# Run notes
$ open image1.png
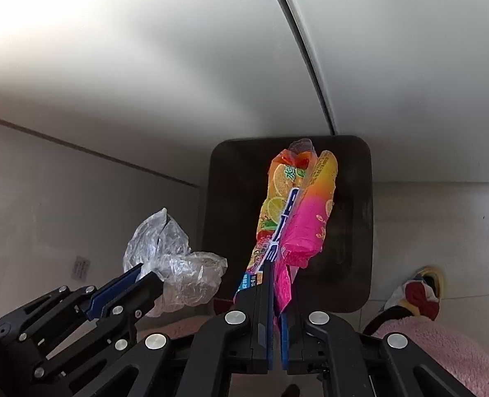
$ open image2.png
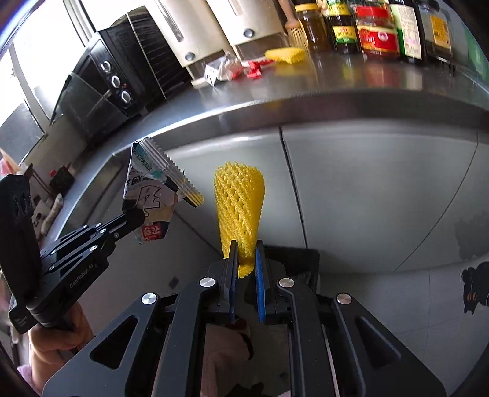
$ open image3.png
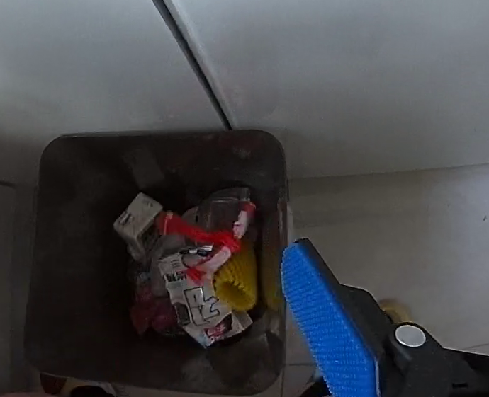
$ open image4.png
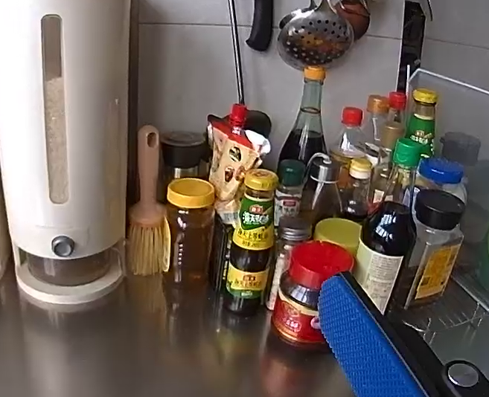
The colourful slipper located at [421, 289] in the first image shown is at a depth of 41.5 cm.
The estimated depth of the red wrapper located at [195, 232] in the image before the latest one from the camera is 45.5 cm.
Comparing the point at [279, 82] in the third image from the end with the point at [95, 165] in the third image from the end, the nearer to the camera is the point at [279, 82] in the third image from the end.
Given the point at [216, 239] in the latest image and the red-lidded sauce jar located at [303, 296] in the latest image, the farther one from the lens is the point at [216, 239] in the latest image.
